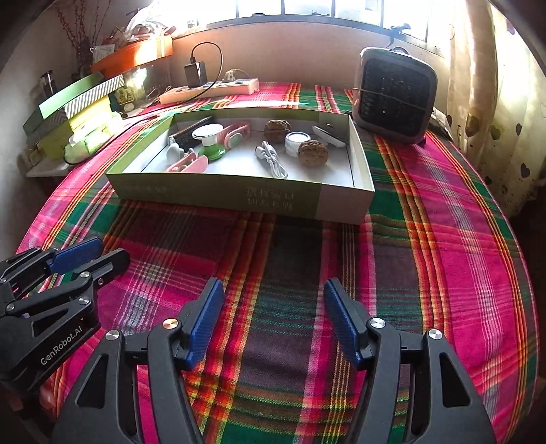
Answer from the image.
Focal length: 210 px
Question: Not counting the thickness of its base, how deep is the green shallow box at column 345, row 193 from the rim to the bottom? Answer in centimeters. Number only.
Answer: 3.5

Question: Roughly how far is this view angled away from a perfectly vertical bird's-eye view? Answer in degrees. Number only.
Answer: 40

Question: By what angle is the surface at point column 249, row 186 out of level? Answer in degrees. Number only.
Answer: 89

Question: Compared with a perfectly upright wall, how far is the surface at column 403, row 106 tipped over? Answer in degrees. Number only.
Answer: 3

